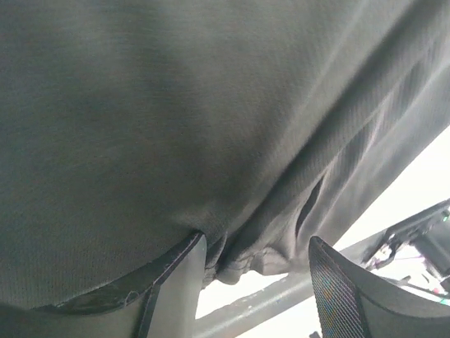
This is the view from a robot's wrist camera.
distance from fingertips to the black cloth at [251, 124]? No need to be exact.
0.06 m

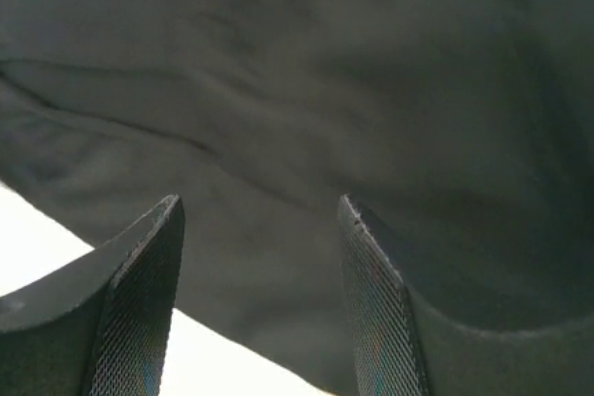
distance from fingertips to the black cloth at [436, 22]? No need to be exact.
0.10 m

